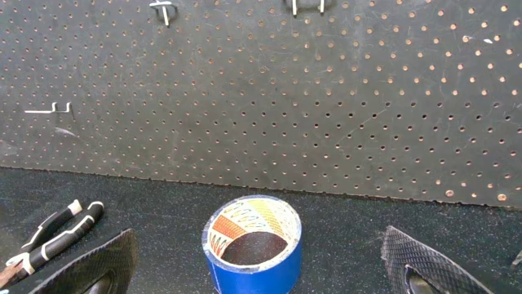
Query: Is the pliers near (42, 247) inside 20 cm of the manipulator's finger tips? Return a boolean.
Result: false
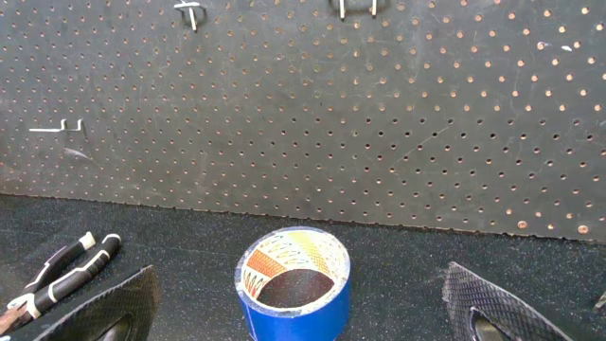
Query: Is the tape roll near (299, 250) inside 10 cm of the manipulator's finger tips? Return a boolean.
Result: false
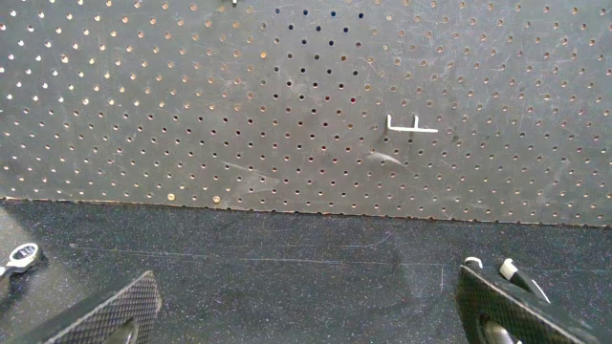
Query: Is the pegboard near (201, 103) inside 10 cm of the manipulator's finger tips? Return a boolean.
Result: false
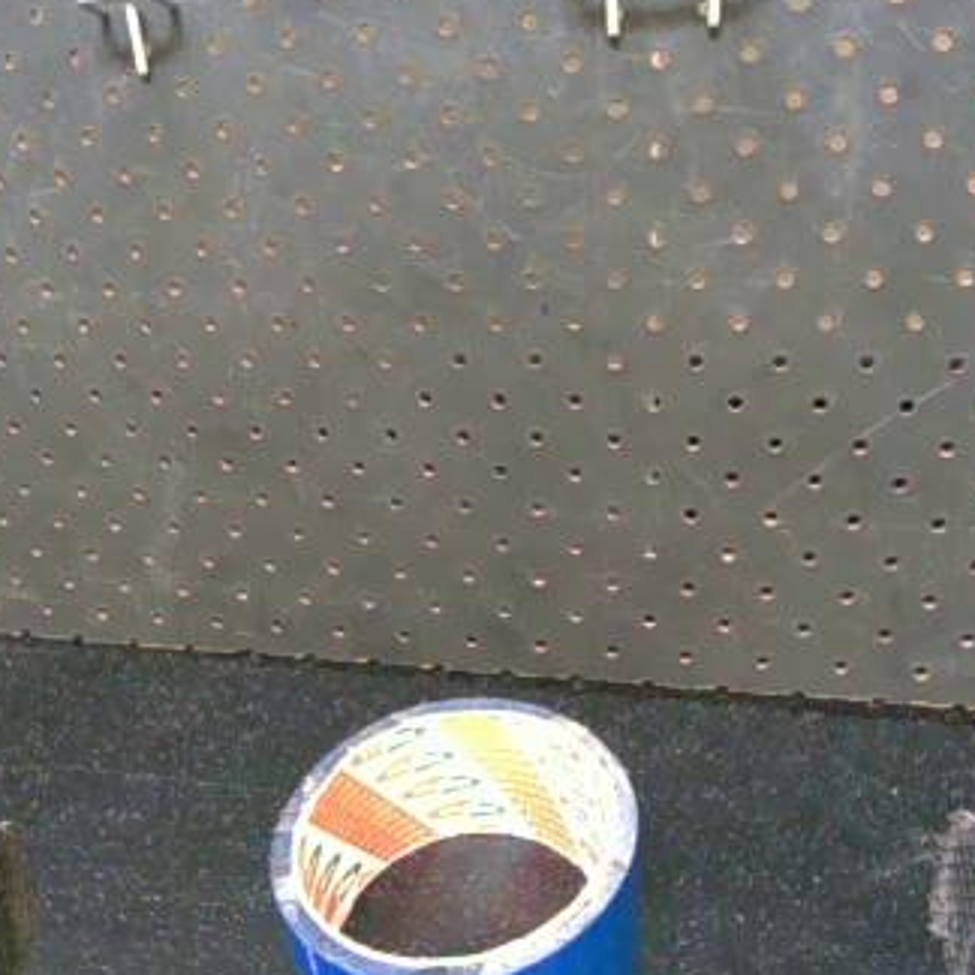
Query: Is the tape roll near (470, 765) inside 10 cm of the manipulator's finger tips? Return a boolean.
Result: false
